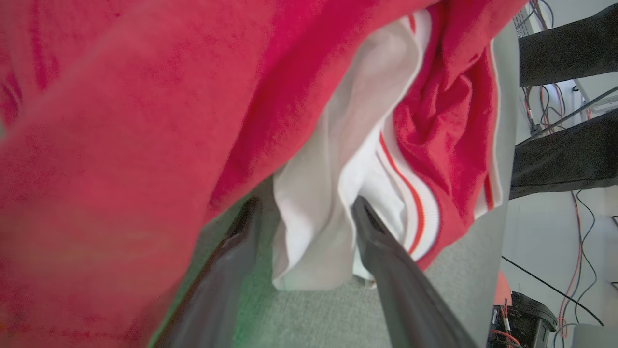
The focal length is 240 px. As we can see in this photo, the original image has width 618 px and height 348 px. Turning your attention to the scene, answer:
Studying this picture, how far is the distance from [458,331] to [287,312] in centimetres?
7.4

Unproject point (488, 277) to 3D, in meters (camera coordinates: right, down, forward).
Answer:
(0.159, 0.097, 0.204)

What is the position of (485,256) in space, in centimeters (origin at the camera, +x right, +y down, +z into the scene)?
(15.5, 7.8, 20.3)

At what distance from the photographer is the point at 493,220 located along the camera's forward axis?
214 millimetres

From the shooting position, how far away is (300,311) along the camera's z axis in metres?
0.109

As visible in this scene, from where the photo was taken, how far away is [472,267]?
0.189 metres

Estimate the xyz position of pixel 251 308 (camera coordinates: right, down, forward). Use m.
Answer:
(-0.023, 0.059, 0.100)

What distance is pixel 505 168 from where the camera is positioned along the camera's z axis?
0.233 m

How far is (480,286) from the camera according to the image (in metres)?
0.194

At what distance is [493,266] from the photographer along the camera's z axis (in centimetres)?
21.1

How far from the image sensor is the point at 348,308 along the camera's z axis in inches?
4.77

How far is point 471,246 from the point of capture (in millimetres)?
190

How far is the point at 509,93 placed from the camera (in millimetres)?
250
